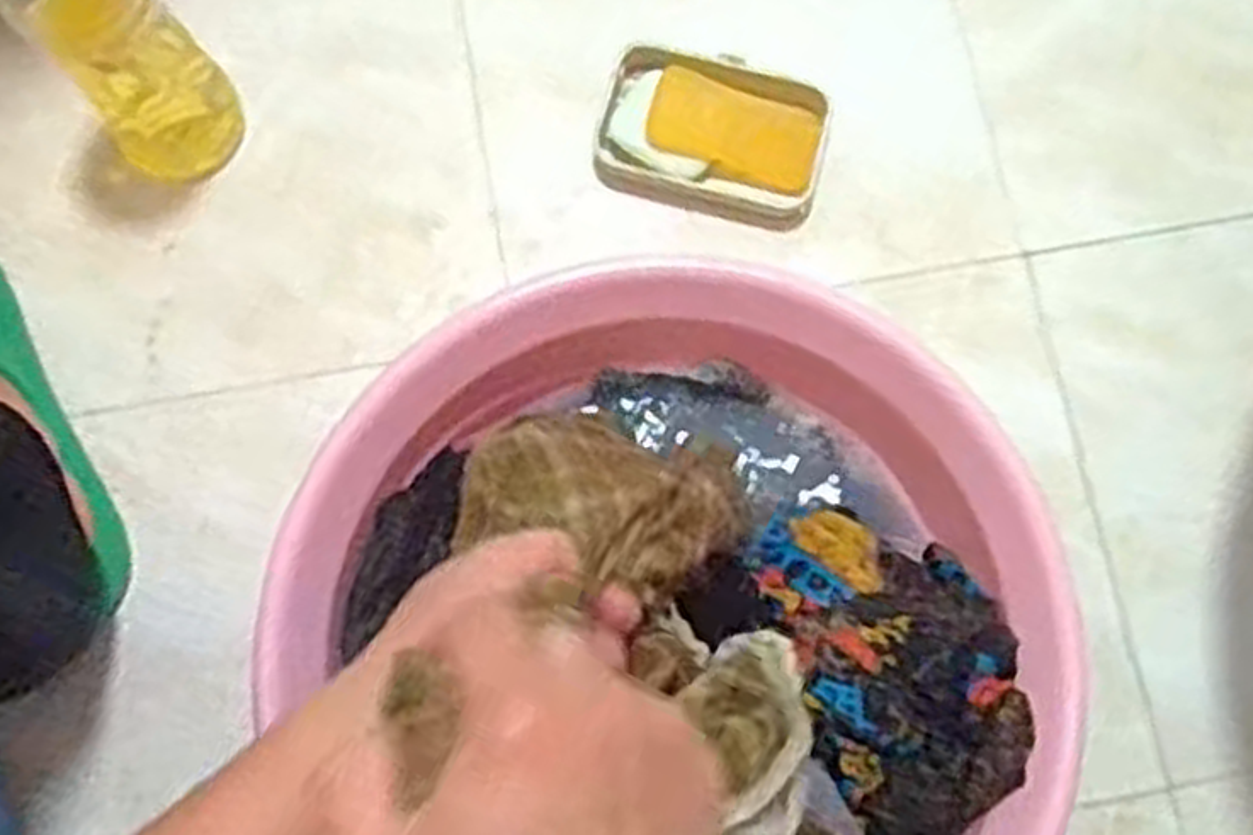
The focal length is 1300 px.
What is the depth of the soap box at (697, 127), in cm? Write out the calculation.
Edge pixels: (604, 109), (822, 163)
Actual size ≈ 13.2 cm
Size in the image = √((822 - 604)² + (163 - 109)²) = 225 px
Distance from the camera = focal length · actual size / size in the image = 1300 · 13.2 / 225 = 76.3 cm
